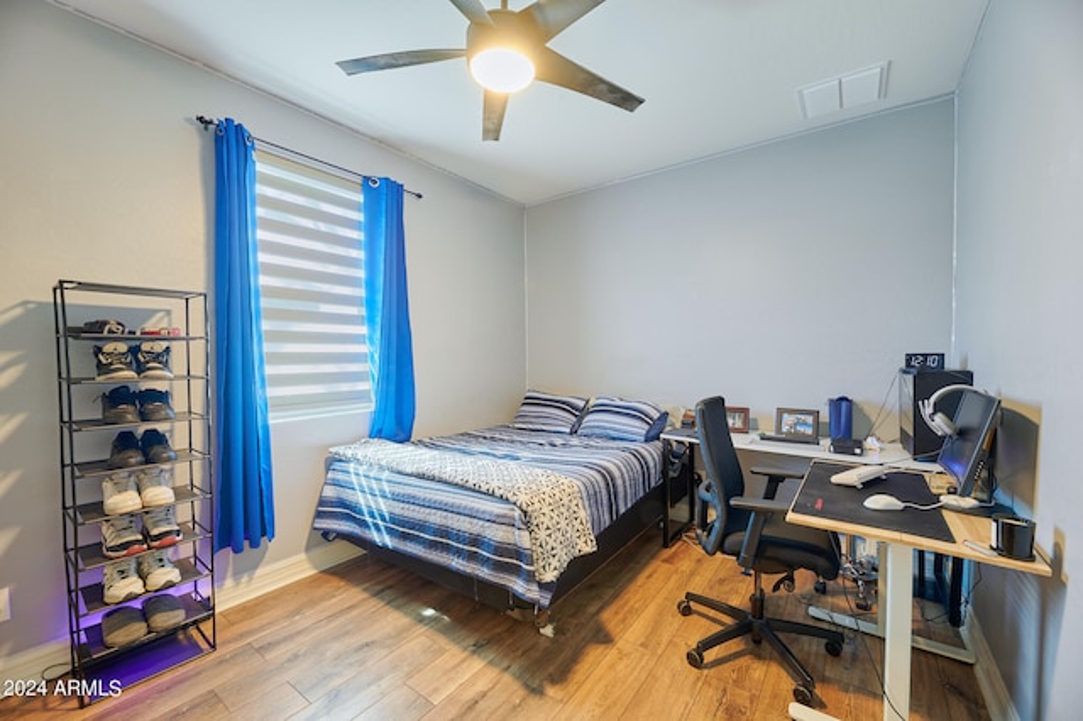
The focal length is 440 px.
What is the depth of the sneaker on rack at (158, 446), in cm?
190.2
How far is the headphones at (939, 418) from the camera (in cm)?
171.0
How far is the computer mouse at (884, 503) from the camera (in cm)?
150.6
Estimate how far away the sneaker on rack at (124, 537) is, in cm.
179.1
